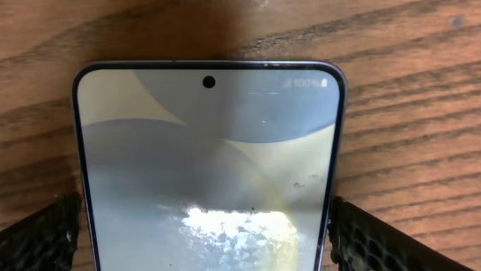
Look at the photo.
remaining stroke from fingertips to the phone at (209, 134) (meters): 0.006
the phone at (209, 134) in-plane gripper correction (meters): right 0.002 and up 0.027
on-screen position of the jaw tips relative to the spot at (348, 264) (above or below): above
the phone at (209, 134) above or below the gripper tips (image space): above
